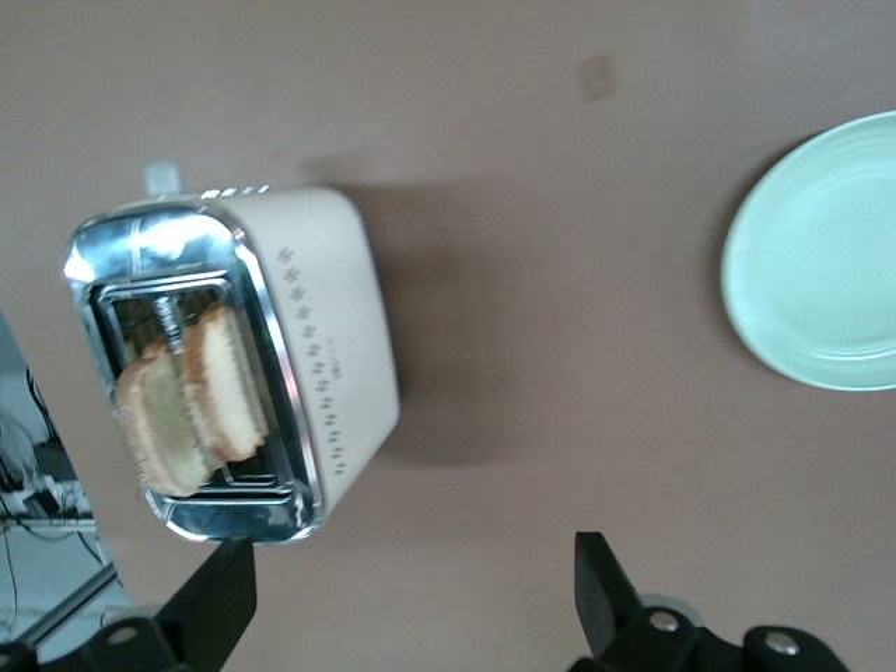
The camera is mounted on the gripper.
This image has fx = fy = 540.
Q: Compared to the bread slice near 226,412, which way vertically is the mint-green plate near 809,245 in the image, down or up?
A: Up
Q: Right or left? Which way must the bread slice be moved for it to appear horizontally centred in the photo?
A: Right
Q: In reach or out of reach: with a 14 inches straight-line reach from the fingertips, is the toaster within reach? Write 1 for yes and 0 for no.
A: 1
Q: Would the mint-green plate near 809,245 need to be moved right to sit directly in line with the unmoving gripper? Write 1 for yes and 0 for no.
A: 0
